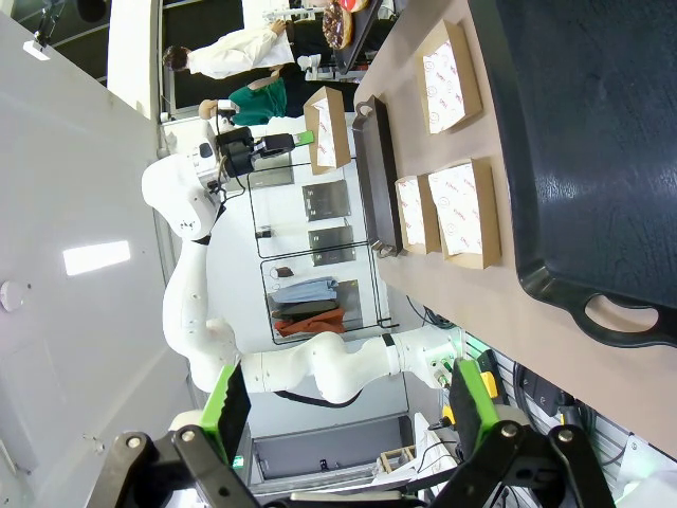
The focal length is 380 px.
Report the depth value at the surface at (404, 316). Reply in plain English. Answer: The z-distance from the camera to the surface at (404, 316) is 4.10 metres.
I'd like the distance from the camera to the surface at (248, 194). Reply in plain English. Answer: Along the camera's viewing axis, the surface at (248, 194) is 4.30 metres out.
The surface at (546, 363) and the surface at (36, 316): which of them is farther from the lens? Reply in plain English. Answer: Of the surface at (546, 363) and the surface at (36, 316), the one with the larger depth is the surface at (36, 316).
